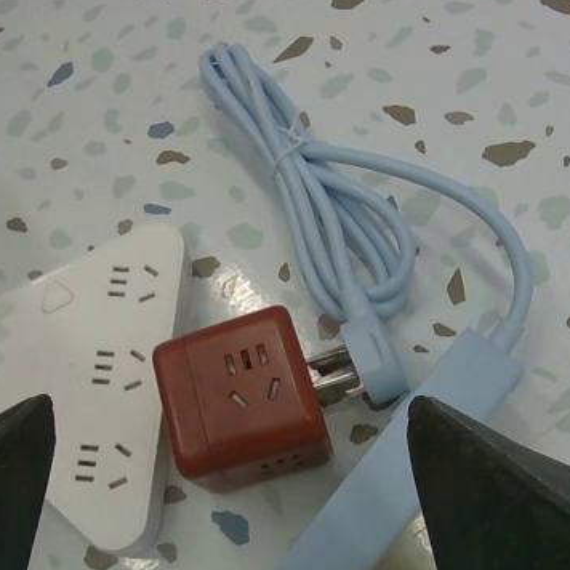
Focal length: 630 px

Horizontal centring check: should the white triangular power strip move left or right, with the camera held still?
Right

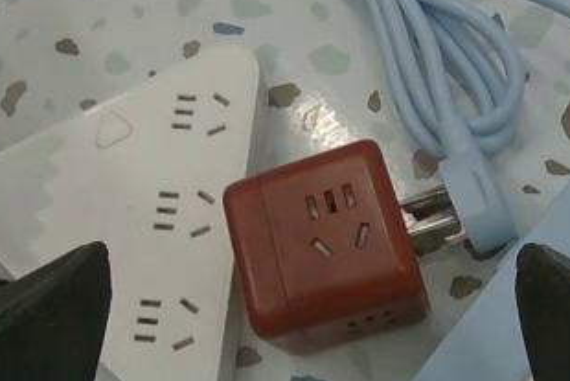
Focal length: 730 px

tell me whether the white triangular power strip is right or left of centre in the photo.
Left

